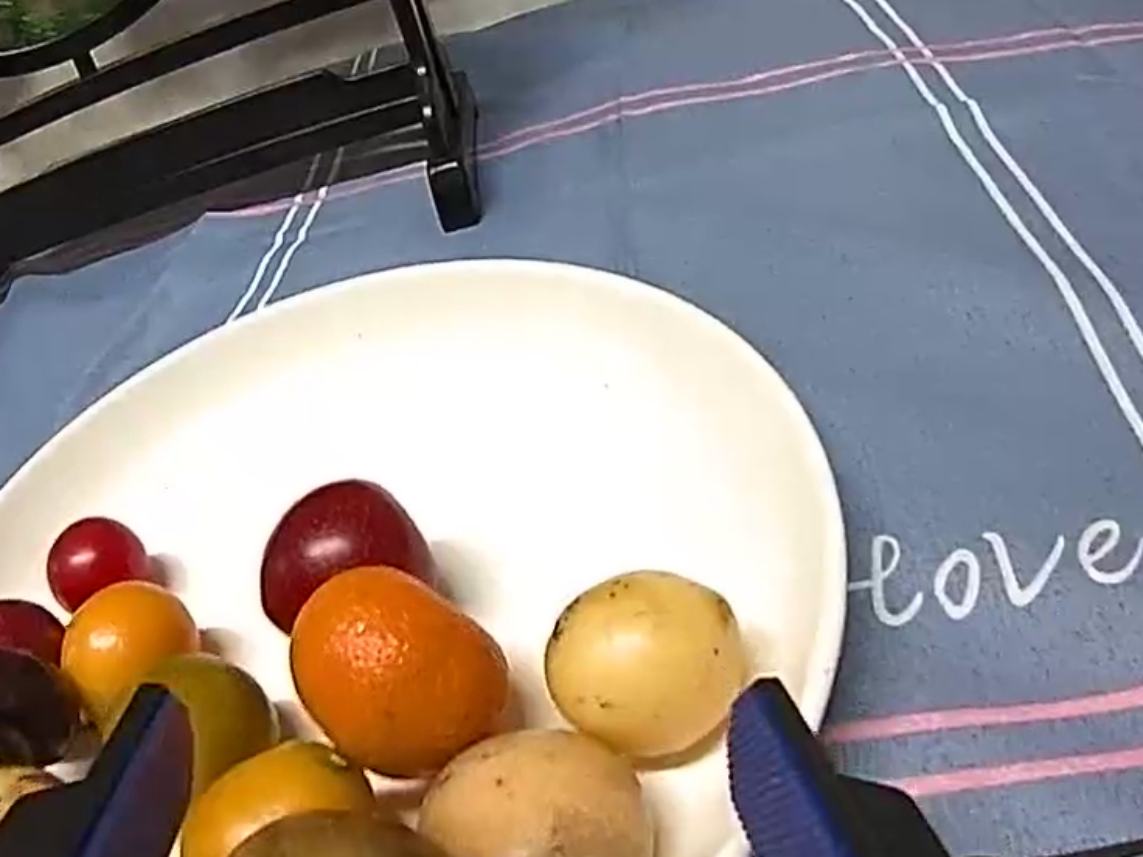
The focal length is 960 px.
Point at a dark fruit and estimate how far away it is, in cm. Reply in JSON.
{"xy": [345, 522], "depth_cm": 21.2}
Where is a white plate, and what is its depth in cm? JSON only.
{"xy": [561, 424], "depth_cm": 26.5}
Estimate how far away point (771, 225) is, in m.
0.315
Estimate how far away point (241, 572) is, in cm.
26.8
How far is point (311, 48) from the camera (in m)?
1.056
